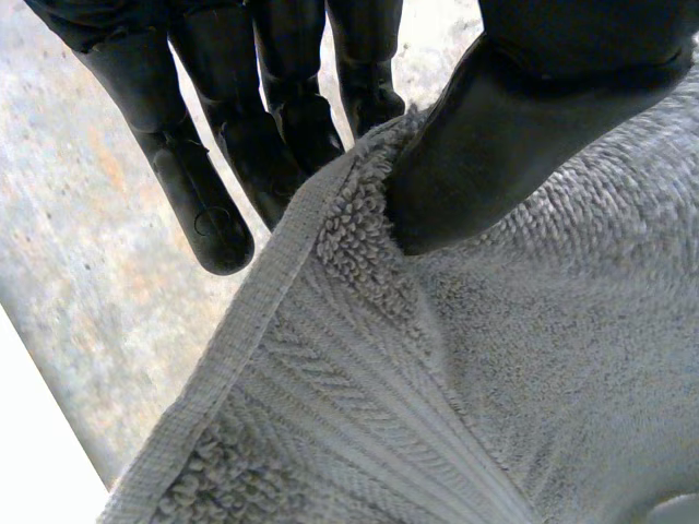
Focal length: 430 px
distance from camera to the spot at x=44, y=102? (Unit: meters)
0.636 meters
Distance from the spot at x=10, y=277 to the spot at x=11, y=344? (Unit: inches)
3.8 inches
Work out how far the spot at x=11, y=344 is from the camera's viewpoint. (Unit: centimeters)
60.0 centimeters
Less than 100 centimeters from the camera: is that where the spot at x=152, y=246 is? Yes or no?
yes
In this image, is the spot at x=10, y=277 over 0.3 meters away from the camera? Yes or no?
yes
